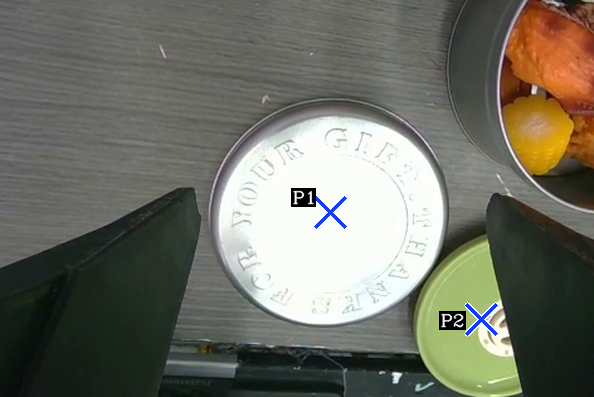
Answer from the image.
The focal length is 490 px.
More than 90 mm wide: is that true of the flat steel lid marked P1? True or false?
true
